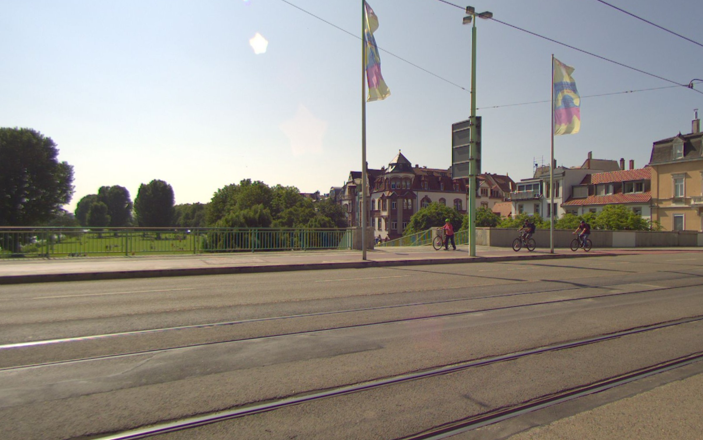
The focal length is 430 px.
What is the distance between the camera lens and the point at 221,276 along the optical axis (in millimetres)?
11981

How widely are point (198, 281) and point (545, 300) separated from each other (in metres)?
8.01

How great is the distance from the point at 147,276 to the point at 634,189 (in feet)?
174

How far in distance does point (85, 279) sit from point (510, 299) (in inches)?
414

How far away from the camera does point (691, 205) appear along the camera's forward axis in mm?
41536

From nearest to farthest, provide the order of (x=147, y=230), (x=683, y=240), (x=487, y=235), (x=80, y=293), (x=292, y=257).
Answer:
(x=80, y=293)
(x=292, y=257)
(x=147, y=230)
(x=487, y=235)
(x=683, y=240)

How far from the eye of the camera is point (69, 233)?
1659cm

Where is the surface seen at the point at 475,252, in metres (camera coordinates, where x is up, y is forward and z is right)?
(-1.41, 18.91, 5.53)

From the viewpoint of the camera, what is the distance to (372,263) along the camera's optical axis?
15.8 metres

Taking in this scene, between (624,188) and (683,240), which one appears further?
(624,188)

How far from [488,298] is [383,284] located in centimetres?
273

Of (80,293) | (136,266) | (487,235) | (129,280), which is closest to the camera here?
(80,293)

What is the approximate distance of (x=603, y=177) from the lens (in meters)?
54.4

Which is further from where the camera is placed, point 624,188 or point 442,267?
point 624,188

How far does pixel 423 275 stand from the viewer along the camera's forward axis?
11.8 m

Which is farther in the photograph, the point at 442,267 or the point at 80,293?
the point at 442,267

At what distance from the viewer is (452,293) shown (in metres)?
8.37

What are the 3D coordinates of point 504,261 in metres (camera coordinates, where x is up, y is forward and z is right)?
(-1.59, 16.97, 6.14)

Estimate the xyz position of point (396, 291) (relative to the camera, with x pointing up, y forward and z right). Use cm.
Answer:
(-133, 827, 88)

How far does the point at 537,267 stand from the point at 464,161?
24.1ft

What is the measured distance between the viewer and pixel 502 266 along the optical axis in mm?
14243

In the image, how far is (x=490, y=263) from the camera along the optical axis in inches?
616

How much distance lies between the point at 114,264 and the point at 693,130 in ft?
178
